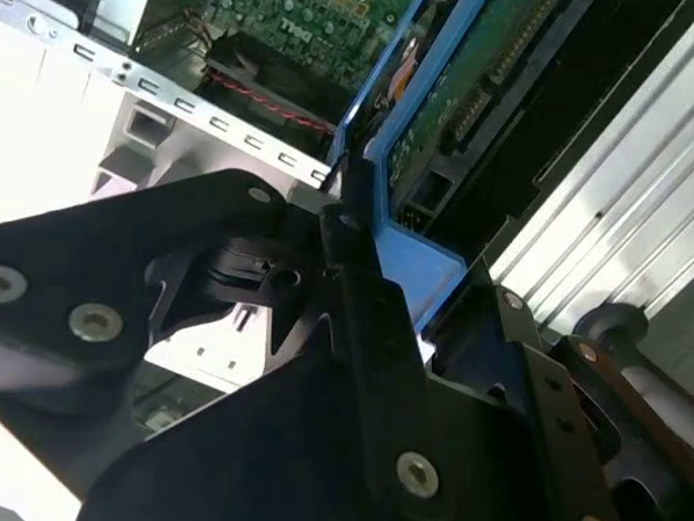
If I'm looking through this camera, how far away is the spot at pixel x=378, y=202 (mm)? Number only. 133
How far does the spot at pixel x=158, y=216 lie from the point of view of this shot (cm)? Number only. 9.3
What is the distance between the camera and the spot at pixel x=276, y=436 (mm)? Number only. 72
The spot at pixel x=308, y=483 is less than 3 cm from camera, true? no
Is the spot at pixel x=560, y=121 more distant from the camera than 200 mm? no
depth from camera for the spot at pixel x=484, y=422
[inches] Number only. 3.5
